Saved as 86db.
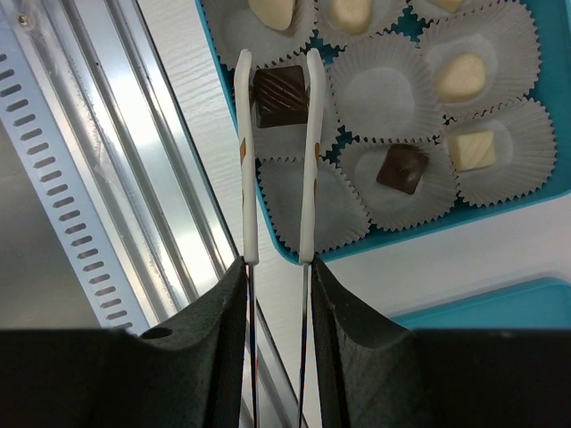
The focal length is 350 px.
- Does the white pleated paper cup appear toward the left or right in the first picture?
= right
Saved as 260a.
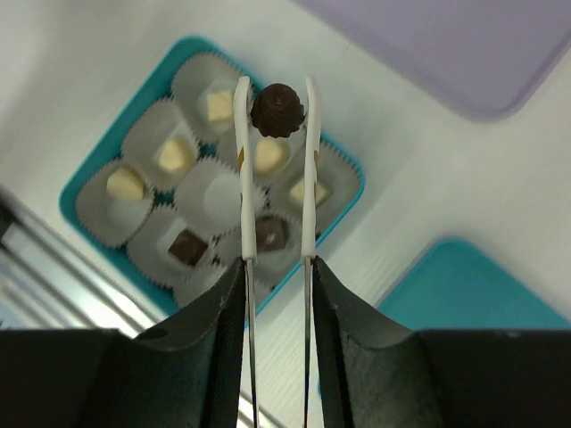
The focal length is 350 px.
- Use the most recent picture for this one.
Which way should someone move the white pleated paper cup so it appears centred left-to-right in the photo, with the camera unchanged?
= right
